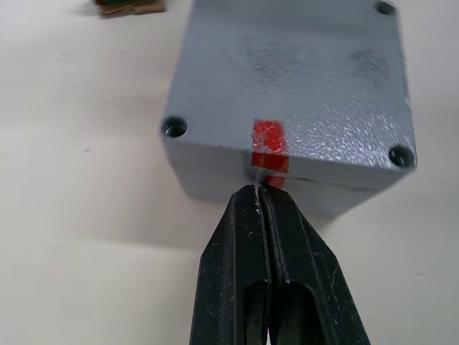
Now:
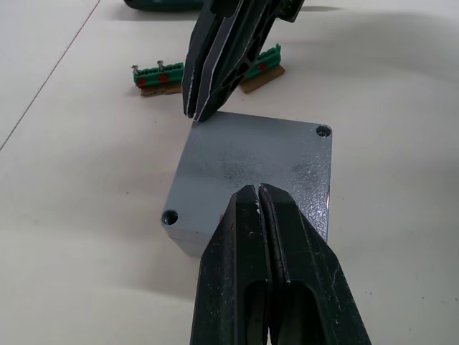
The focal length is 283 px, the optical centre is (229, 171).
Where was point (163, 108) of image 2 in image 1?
[132, 35]
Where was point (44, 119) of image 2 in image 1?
out of view
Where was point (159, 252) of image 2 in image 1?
[139, 234]
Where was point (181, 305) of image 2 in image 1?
[176, 306]
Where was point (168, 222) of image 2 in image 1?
moved
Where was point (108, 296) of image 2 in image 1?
[69, 299]
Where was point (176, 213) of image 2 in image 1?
moved
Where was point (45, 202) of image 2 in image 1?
out of view
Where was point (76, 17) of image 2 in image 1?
out of view
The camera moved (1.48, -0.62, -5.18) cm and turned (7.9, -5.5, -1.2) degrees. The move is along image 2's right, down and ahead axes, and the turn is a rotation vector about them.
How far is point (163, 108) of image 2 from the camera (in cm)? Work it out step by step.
In image 1: (132, 35)
Lens distortion: small
Corrected for the turn = (132, 35) rotated by (-7.9, 5.5, 1.2) degrees = (168, 82)
Parallax in y = 82 - 108 = -26 px
Pixels from centre = 82 - 171 = -89 px
Depth = (focal length * move down - pixels from centre * move ahead) / parallax = (283 * (-0.62) - (-89) * (-5.18)) / (-26) = (-175.46 - 461.02) / (-26) = -636.48 / (-26) = 24.5 cm
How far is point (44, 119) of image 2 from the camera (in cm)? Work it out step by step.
In image 1: out of view, so can't triangulate
Estimated depth: about 24.2 cm
